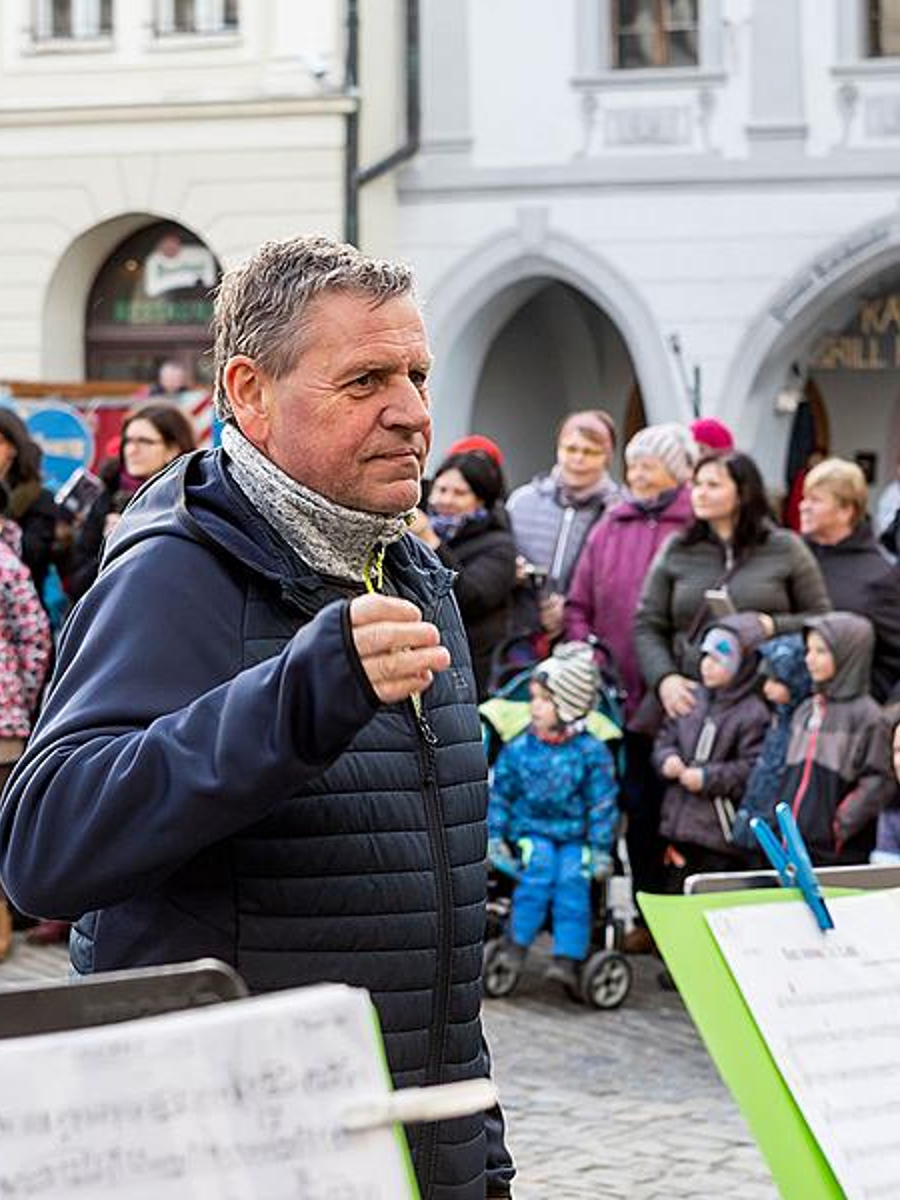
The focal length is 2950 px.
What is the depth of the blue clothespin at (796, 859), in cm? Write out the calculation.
Endpoints: (776, 804), (832, 930)
True span ≈ 14.6 cm
Span in pixels = √((832 − 776)² + (930 − 804)²) = 138 px
Depth = focal length × true span / span in pixels = 2950 × 14.6 / 138 = 312.1 cm
